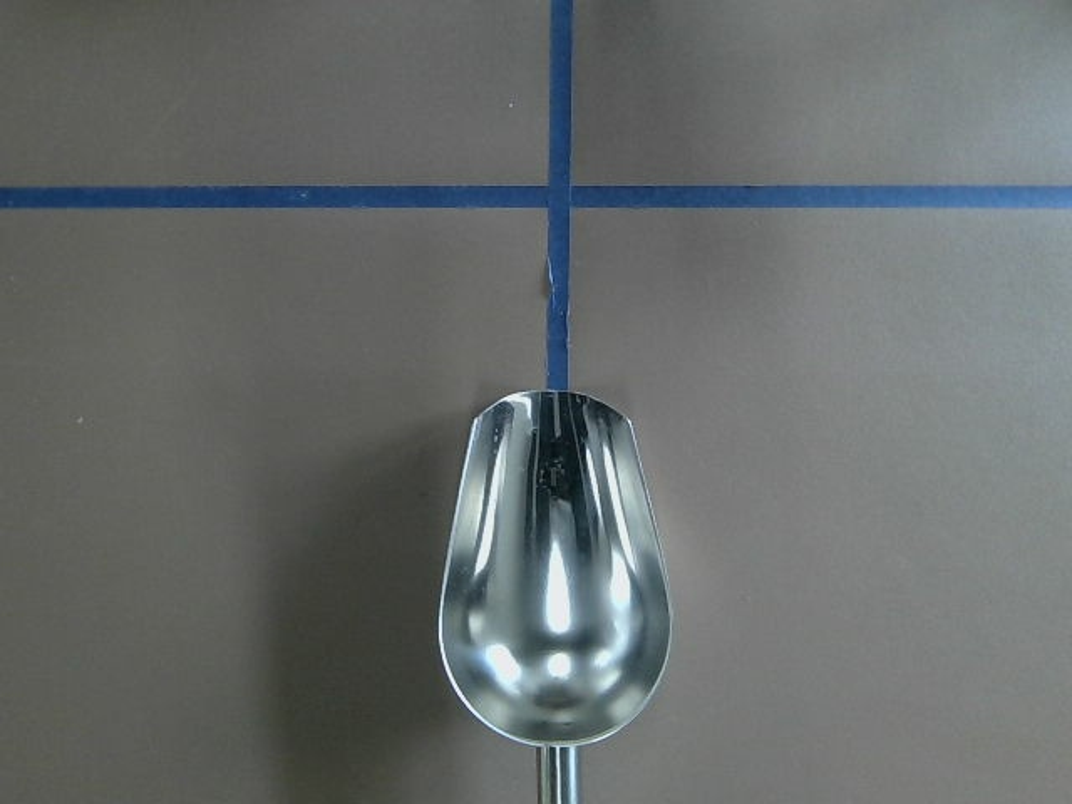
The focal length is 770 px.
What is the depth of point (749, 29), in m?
0.352
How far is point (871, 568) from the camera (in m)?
0.357
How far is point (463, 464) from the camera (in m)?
0.359
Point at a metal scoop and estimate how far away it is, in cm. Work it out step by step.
Location: (556, 603)
Edges: (541, 746), (580, 393)
Apparent span = √((580 − 541)² + (746 − 393)²) = 355 px
Physical span ≈ 14.8 cm
Depth = focal length × physical span ÷ apparent span = 770 × 14.8 ÷ 355 = 32.1 cm
